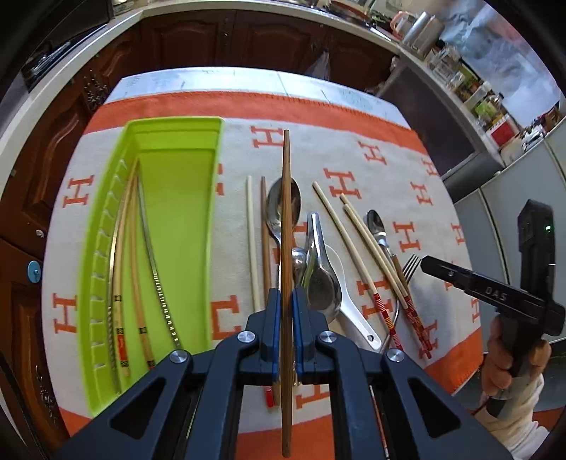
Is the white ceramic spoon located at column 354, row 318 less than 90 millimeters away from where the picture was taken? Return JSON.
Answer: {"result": false}
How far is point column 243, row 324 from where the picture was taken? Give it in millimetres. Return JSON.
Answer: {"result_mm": 185}
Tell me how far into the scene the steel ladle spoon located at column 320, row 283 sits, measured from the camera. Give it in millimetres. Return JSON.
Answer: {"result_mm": 194}
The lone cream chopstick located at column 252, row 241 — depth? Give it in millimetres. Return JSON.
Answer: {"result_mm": 212}
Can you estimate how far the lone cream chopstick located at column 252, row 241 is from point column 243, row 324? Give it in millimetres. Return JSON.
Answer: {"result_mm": 80}
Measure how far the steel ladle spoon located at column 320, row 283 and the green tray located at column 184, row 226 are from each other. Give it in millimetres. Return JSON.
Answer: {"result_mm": 141}
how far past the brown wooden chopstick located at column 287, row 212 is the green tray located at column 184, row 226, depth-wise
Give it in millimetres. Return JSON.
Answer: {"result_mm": 51}
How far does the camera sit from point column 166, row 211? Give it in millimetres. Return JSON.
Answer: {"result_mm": 200}
